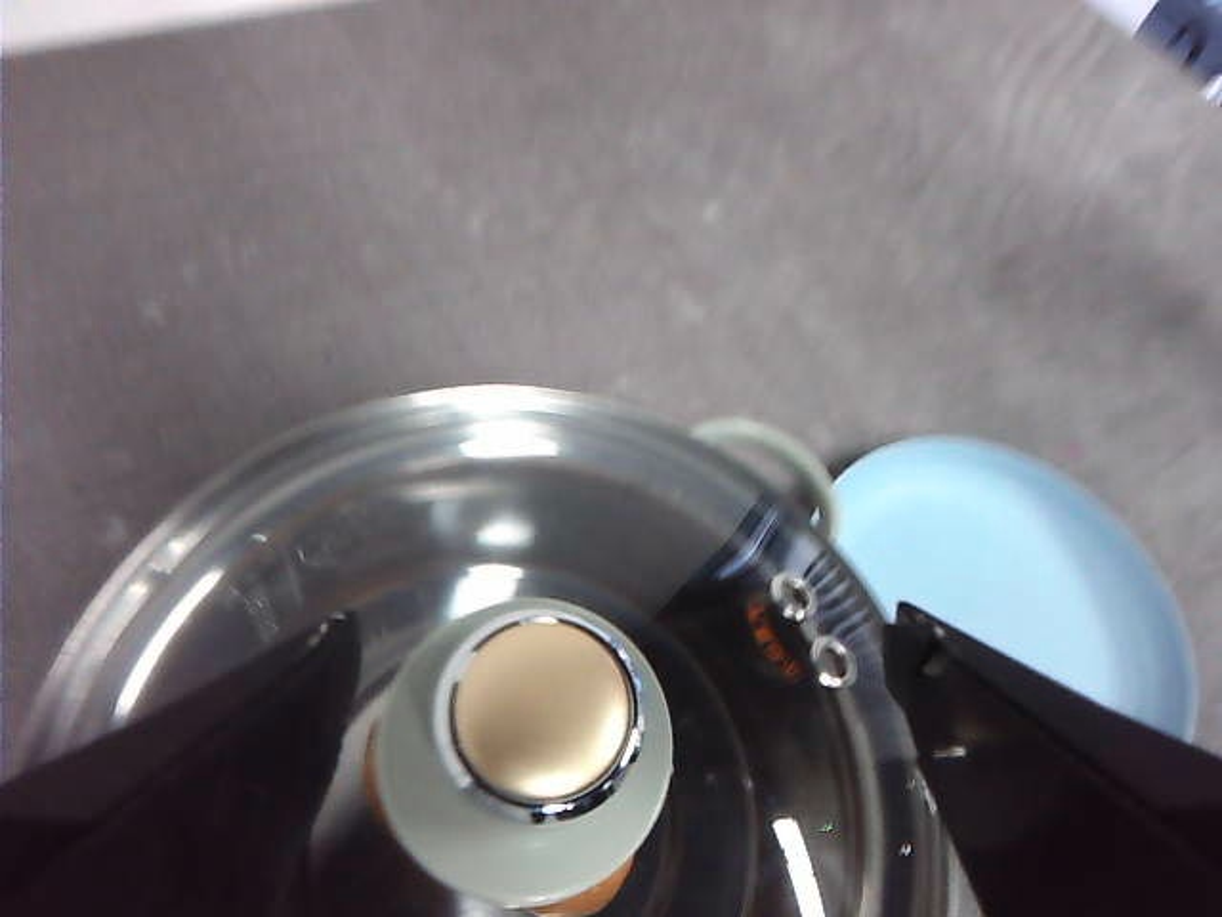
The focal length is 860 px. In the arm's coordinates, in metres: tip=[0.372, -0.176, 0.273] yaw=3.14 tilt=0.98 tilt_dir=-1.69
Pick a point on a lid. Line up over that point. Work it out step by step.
Lid: pixel (413, 514)
Where the gripper would land: (573, 761)
Gap right in the picture ~ -0.049 m
Gap up in the picture ~ 0.098 m
Picture right, in the arm's axes = (cos(yaw), sin(yaw)) = (cos(3.14), sin(3.14)) = (-1.000, 0.002)
Picture up, in the arm's axes = (-sin(yaw), cos(yaw)) = (-0.002, -1.000)
Move = gap right * picture right + gap up * picture up = -0.049 * (-1.000, 0.002) + 0.098 * (-0.002, -1.000) = (0.049, -0.098) m
Goal = tip + move = (0.372, -0.176) + (0.049, -0.098) = (0.421, -0.274) m
Distance to move = sqrt(0.049**2 + (-0.098)**2) = 0.110 m
Lined up to begin with (within 0.02 m)? 0.110 >= 0.02, so no
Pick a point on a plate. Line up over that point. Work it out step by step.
Plate: pixel (969, 530)
Where the gripper would land: (573, 761)
Gap right in the picture ~ 0.233 m
Gap up in the picture ~ 0.184 m
Picture right, in the arm's axes = (cos(yaw), sin(yaw)) = (cos(3.14), sin(3.14)) = (-1.000, 0.002)
Picture up, in the arm's axes = (-sin(yaw), cos(yaw)) = (-0.002, -1.000)
Move = gap right * picture right + gap up * picture up = 0.233 * (-1.000, 0.002) + 0.184 * (-0.002, -1.000) = (-0.233, -0.184) m
Goal = tip + move = (0.372, -0.176) + (-0.233, -0.184) = (0.139, -0.360) m
Distance to move = sqrt((-0.233)**2 + (-0.184)**2) = 0.297 m
Lined up to begin with (within 0.02 m)? 0.297 >= 0.02, so no
